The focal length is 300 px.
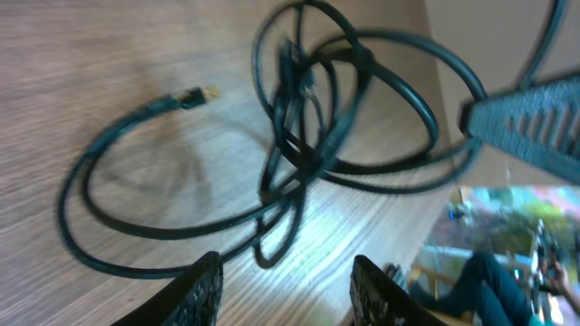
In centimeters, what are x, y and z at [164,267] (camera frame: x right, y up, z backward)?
(-10.4, -8.5, -24.0)

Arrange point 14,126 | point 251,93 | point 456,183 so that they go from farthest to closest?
point 456,183, point 251,93, point 14,126

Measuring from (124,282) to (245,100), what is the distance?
191 mm

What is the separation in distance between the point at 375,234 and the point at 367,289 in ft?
1.37

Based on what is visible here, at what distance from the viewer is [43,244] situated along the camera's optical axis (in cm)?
18.7

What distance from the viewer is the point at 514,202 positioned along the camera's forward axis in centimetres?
204.7

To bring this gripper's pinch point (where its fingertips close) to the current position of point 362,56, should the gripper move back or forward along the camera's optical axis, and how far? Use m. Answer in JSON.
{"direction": "forward", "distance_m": 0.062}

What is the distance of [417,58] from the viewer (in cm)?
59.7

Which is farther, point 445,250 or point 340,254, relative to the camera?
point 445,250

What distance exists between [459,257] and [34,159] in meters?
2.35

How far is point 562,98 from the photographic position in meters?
0.12

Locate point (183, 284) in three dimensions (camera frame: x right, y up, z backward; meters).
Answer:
(-0.025, -0.028, -0.068)

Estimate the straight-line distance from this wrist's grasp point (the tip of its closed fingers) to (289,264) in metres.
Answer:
0.26

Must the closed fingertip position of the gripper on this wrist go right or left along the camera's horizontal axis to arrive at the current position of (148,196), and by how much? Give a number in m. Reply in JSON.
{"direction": "left", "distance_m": 0.112}

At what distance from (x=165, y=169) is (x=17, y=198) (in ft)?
0.30

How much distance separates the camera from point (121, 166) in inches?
8.67

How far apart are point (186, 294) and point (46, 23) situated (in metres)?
0.22

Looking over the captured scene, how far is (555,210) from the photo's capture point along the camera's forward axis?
1890 mm

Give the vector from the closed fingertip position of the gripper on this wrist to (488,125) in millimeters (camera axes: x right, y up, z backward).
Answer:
(94, 52, -42)

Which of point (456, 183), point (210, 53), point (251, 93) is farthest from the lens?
point (456, 183)

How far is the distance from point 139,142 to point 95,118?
33 millimetres

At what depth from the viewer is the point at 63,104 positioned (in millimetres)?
196

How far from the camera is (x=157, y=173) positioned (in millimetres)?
238

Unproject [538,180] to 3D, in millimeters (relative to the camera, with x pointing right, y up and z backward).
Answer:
(555, -38, -649)

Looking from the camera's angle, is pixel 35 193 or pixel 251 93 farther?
pixel 251 93

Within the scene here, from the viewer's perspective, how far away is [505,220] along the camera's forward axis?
2039 mm

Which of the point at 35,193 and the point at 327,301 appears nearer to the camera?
the point at 35,193
